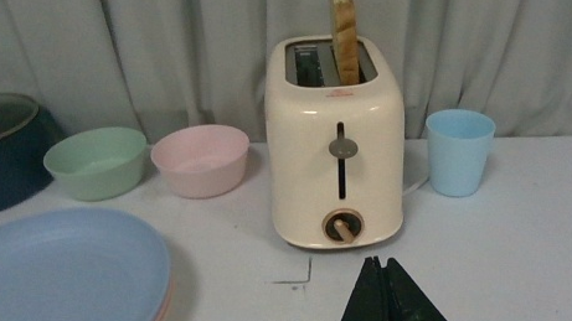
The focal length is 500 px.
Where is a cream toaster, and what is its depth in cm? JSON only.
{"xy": [335, 135], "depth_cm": 42.5}
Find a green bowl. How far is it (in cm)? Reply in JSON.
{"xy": [87, 179], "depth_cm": 57.1}
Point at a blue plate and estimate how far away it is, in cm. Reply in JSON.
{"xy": [40, 303], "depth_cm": 44.7}
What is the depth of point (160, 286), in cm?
42.1
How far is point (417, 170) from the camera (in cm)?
62.5
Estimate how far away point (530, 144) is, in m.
0.68
